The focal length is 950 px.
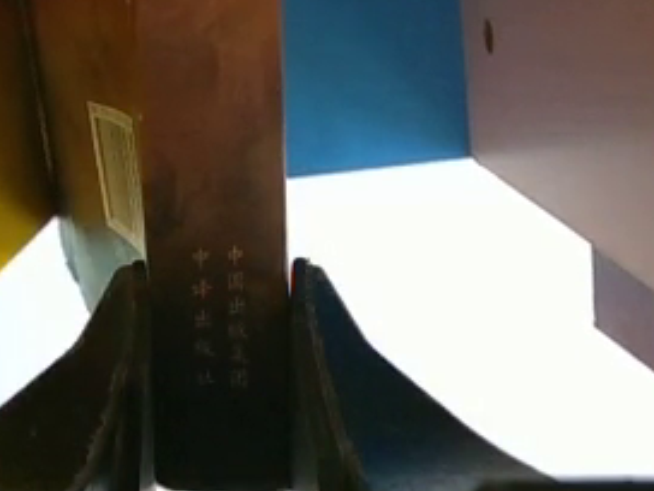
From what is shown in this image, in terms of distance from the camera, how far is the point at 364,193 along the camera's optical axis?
95.1cm

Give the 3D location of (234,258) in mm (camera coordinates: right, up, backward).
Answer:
(-12, -2, -124)

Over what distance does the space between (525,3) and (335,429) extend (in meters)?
0.16

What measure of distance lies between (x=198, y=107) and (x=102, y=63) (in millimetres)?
30

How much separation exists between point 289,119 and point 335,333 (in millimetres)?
165

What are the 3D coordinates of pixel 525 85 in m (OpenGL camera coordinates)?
(0.047, 0.038, -0.225)

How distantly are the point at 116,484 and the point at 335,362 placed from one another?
3.2cm

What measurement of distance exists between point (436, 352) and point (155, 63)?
85.0cm

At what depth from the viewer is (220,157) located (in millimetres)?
121

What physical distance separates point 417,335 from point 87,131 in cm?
80.2

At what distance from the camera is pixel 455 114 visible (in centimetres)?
27.5

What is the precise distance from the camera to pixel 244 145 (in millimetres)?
121

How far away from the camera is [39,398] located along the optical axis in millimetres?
92

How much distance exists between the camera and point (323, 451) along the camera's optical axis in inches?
3.26

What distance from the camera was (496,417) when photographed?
37.30 inches

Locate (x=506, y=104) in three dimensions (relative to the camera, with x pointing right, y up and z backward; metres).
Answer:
(0.045, 0.036, -0.241)

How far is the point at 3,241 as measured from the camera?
0.19 meters

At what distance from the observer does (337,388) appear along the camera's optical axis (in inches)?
3.80
